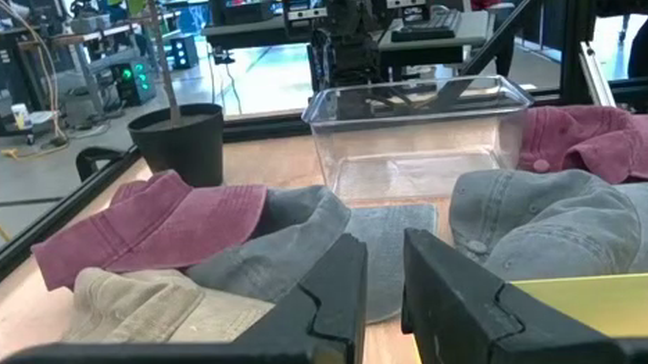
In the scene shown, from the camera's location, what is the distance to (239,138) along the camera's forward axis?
79.5 cm

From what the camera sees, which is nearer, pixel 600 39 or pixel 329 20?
pixel 329 20

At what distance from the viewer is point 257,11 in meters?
1.319

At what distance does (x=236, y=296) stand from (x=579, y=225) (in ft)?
0.813

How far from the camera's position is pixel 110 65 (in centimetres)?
464.5

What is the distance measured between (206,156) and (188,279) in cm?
25.7

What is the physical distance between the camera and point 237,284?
1.124 ft

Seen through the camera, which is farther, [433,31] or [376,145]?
[433,31]

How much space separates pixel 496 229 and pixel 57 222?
1.650ft

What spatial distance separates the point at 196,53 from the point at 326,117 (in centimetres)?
455.4

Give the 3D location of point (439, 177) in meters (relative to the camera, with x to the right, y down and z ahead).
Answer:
(0.129, -0.006, 0.501)

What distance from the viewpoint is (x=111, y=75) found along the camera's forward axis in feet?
15.626

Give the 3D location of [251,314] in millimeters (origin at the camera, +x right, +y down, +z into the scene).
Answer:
(-48, 89, 307)

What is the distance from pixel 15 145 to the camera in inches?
155.95

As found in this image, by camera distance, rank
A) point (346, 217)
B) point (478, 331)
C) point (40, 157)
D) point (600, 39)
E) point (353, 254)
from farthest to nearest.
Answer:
point (40, 157), point (600, 39), point (346, 217), point (353, 254), point (478, 331)

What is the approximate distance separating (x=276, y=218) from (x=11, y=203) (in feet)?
10.402

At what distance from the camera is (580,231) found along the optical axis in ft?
0.996

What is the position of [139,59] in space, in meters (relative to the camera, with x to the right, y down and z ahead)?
(-1.988, -1.325, 4.834)

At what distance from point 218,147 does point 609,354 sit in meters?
0.588

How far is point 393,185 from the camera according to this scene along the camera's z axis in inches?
20.05

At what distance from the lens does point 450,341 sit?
0.246ft

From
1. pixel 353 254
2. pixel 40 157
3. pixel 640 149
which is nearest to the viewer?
pixel 353 254

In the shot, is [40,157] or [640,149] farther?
[40,157]
